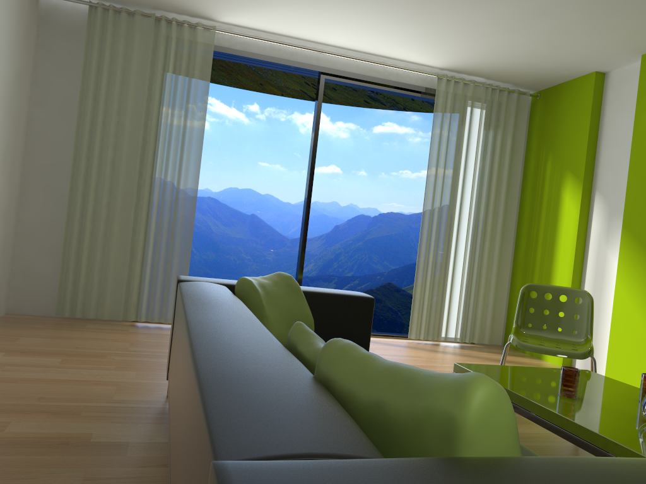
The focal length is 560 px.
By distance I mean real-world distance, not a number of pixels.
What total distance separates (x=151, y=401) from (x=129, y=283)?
2147 millimetres

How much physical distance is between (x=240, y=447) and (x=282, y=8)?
4189 millimetres

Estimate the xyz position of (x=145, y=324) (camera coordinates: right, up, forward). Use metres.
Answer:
(-1.51, -0.70, 4.77)

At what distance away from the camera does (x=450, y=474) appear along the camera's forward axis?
0.66m

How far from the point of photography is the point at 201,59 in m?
4.77

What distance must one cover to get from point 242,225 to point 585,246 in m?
7.41

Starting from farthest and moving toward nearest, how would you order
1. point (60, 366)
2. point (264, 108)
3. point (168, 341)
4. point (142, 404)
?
1. point (264, 108)
2. point (168, 341)
3. point (60, 366)
4. point (142, 404)

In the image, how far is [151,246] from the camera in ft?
15.4

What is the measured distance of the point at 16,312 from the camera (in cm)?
457

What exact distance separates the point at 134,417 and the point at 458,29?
3607 millimetres

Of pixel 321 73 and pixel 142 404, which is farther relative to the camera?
pixel 321 73

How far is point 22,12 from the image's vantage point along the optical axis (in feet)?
13.4

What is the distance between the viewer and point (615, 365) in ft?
14.4

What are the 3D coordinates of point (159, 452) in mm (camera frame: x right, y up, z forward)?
(-630, -813, 2163)

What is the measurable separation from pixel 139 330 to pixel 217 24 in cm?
268

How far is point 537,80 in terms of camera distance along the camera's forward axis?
5364 mm

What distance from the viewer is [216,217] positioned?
36.3 ft

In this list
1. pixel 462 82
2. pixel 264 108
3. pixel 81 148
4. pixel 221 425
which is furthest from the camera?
pixel 264 108

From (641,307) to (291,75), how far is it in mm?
8713

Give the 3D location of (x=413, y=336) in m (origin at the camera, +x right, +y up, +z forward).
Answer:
(0.87, -0.92, 5.39)

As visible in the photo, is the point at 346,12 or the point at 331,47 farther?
the point at 331,47

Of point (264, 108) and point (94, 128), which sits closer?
point (94, 128)

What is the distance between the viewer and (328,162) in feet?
37.8
